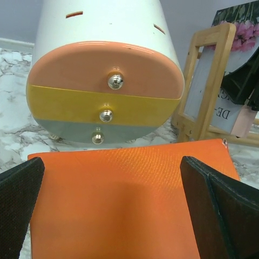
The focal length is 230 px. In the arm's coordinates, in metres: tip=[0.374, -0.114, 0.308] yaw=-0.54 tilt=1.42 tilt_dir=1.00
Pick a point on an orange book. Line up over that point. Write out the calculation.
Orange book: pixel (130, 184)
Spot straight below the gripper: (103, 176)
Error right in the picture ≈ 0.020 m
Error up in the picture ≈ -0.003 m
Picture right, in the arm's axes = (cos(yaw), sin(yaw)) = (cos(-0.54), sin(-0.54)) = (0.858, -0.514)
Picture up, in the arm's axes = (-sin(yaw), cos(yaw)) = (0.514, 0.858)
Move = error right × picture right + error up × picture up = 0.020 × (0.858, -0.514) + (-0.003) × (0.514, 0.858) = (0.016, -0.013) m
New position = tip + move = (0.374, -0.114) + (0.016, -0.013) = (0.390, -0.127) m
Distance to move = √(0.016² + (-0.013)²) = 0.021 m
Lined up before moving (within 0.02 m)? 0.021 ≥ 0.02, so no
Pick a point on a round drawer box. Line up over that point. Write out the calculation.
Round drawer box: pixel (105, 81)
Spot straight below the gripper: (103, 176)
Error right in the picture ≈ 0.007 m
Error up in the picture ≈ 0.155 m
Picture right, in the arm's axes = (cos(yaw), sin(yaw)) = (cos(-0.54), sin(-0.54)) = (0.858, -0.514)
Picture up, in the arm's axes = (-sin(yaw), cos(yaw)) = (0.514, 0.858)
Move = error right × picture right + error up × picture up = 0.007 × (0.858, -0.514) + 0.155 × (0.514, 0.858) = (0.086, 0.129) m
New position = tip + move = (0.374, -0.114) + (0.086, 0.129) = (0.460, 0.015) m
Distance to move = √(0.086² + 0.129²) = 0.155 m
Lined up before moving (within 0.02 m)? 0.155 ≥ 0.02, so no
